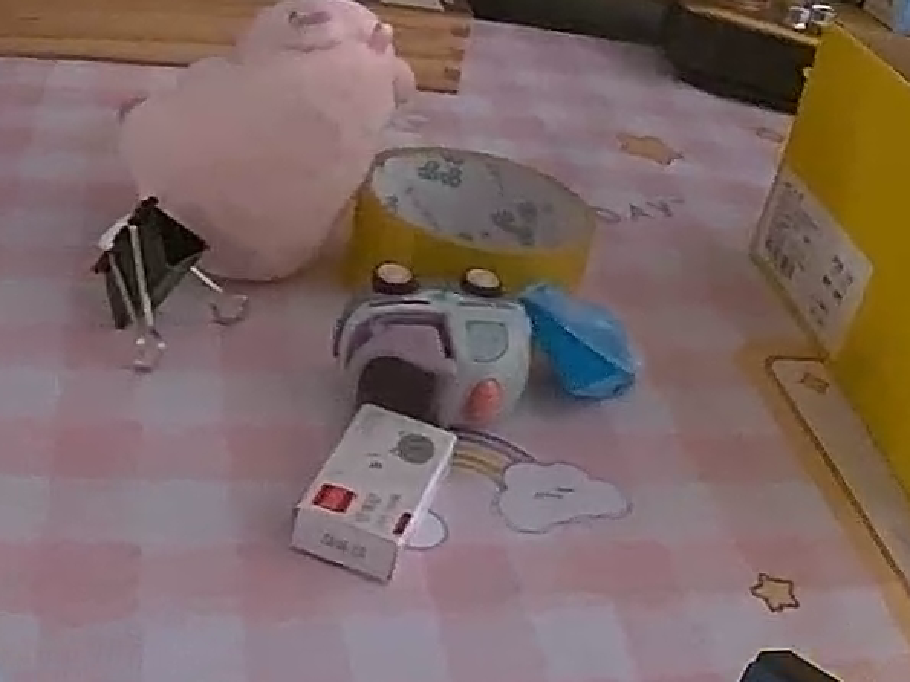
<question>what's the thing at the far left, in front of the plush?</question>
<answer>a black binder clip</answer>
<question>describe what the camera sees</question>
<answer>A tabletop with a pink and white checked cloth holding a pink plush toy, a roll of tape, a toy car on its side, a binder clip, a small white box and a blue object.</answer>
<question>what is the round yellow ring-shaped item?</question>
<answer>It's a roll of tape.</answer>
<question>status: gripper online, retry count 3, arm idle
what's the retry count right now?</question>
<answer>3 retries</answer>
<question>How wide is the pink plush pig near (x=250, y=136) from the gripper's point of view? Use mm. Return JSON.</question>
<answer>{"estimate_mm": 97}</answer>
